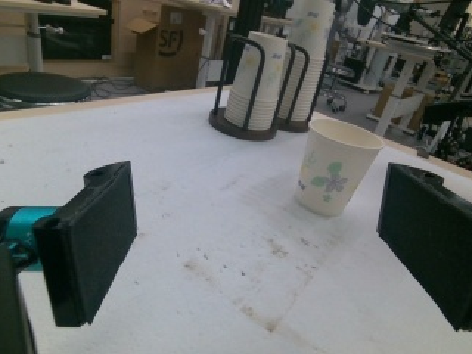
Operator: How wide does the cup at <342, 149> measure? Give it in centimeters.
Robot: roughly 5.5 centimeters
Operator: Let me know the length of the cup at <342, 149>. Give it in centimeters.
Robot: Best guess, 9.8 centimeters.
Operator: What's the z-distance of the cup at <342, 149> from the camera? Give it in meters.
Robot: It's 0.280 meters away.
